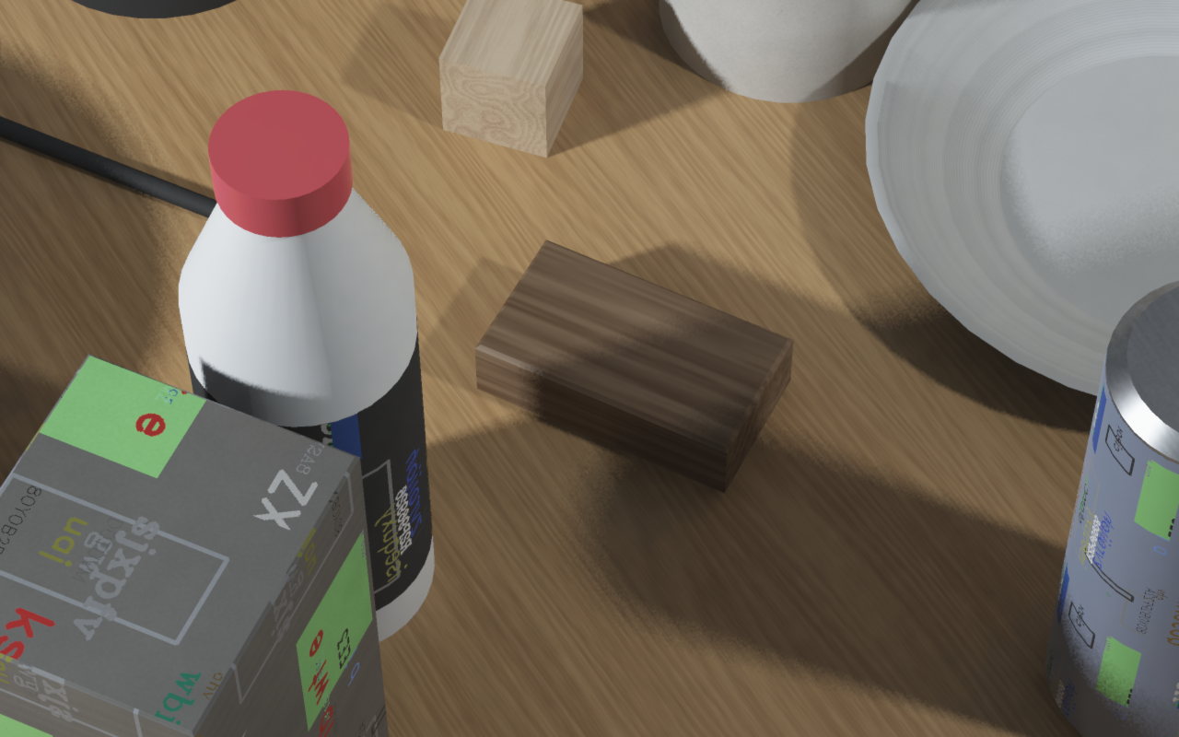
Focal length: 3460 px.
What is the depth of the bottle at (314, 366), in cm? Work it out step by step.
Real size ≈ 5.2 cm
Opposite edges: (190, 377), (419, 358)
Size in pixels = √((419 − 190)² + (377 − 358)²) = 230 px
Depth = focal length × real size / size in pixels = 3460 × 5.2 / 230 = 78.2 cm
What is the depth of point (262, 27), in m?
0.97
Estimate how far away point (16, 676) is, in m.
0.72
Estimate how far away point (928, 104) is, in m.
0.94
